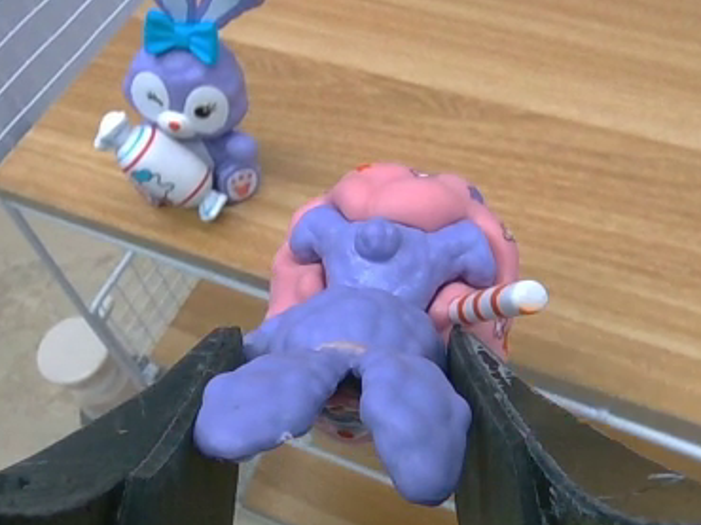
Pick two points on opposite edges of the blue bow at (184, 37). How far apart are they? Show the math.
Real span ≈ 2.0 cm
Endpoints: (145, 30), (219, 44)
Span in pixels = sqrt((219 - 145)^2 + (44 - 30)^2) = 75 px
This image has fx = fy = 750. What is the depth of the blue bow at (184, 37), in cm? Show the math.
Depth = focal length * real span / span in pixels = 750 * 2.0 / 75 = 20.0 cm
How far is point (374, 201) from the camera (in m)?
0.16
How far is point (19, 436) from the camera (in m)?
0.67
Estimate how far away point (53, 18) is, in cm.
27.2
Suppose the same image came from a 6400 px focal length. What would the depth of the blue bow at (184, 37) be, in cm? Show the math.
Depth = focal length * real span / span in pixels = 6400 * 2.0 / 75 = 170.7 cm
